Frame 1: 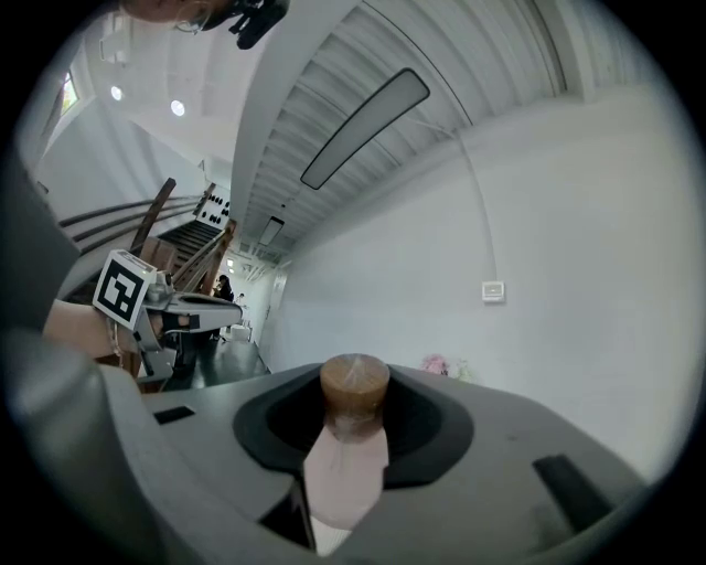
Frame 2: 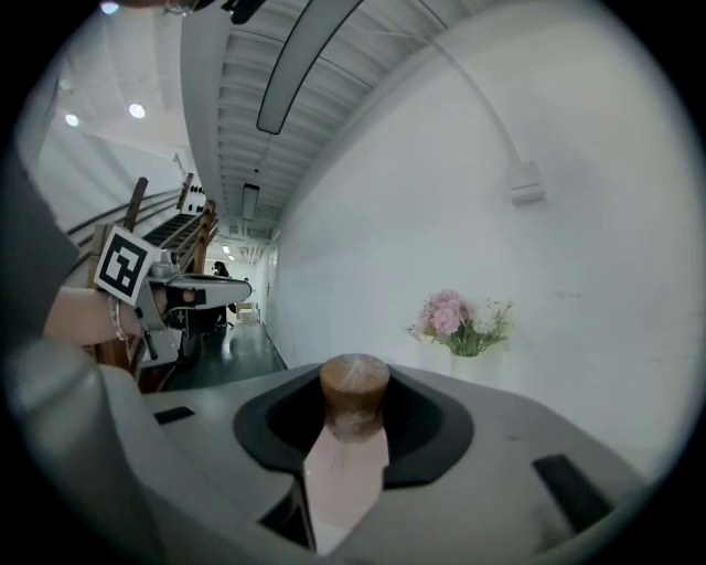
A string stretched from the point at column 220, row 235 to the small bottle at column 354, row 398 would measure 17.9 feet.
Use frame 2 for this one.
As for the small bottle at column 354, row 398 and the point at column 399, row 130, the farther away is the point at column 399, row 130.
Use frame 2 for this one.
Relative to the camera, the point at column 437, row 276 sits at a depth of 1.6 feet.
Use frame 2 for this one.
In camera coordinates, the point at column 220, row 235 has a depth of 12.6 feet.
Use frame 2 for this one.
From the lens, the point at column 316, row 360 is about 3.9 feet away.
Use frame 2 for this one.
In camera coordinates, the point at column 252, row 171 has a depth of 6.2 feet.
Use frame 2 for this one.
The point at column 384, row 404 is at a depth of 0.3 feet.
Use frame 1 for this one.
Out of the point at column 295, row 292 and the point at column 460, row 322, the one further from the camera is the point at column 295, row 292.
